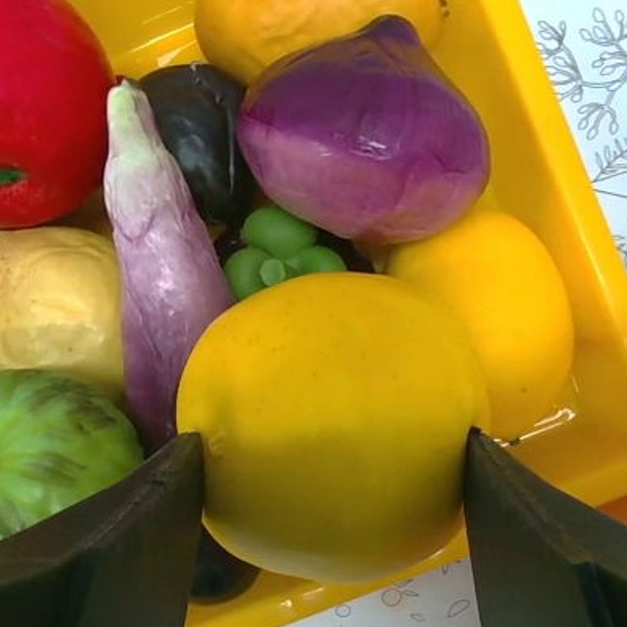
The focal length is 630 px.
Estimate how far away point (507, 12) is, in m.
0.20
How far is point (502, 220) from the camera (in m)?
0.21
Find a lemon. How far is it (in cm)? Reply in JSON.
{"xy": [332, 396], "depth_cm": 13.3}
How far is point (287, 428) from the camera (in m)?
0.13
